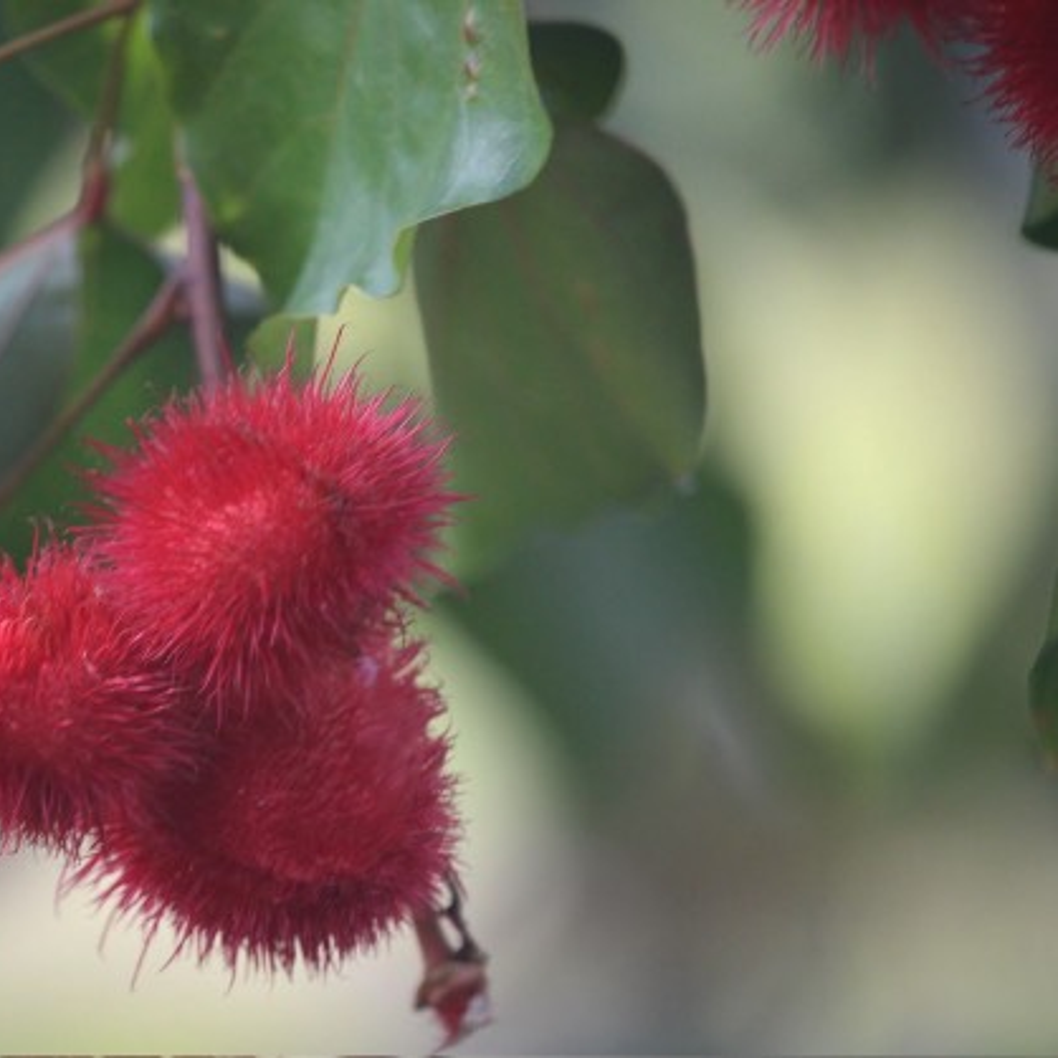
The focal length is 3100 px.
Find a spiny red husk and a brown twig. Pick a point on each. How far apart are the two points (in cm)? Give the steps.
Spiny red husk: at (299, 826), depth ≈ 35.0 cm
Brown twig: at (84, 401), depth ≈ 42.4 cm
Gap across the image ≈ 5.9 cm
Depth gap = 42.4 − 35.0 = 7.4 cm
Total distance = √(gap across the image² + depth gap²) = √(5.9² + 7.4²) = 9.5 cm
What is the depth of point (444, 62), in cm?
35.4
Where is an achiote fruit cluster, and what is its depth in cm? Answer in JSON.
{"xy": [198, 677], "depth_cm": 35.3}
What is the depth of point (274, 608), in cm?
34.7
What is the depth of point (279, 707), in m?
0.35
